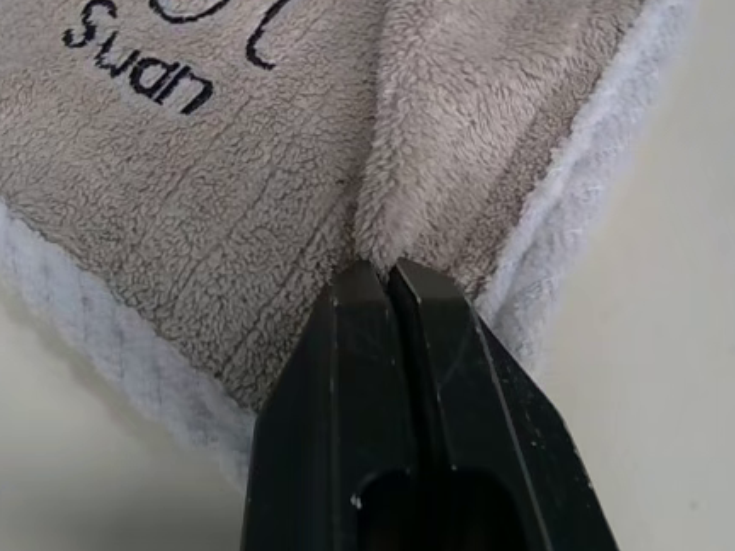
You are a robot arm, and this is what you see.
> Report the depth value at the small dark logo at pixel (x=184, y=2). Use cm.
13cm
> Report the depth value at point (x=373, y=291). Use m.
0.09m
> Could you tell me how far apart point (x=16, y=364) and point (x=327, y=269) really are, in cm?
6cm
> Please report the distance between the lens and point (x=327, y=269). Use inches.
4in
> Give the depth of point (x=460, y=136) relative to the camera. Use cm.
10cm
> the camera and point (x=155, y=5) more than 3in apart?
yes
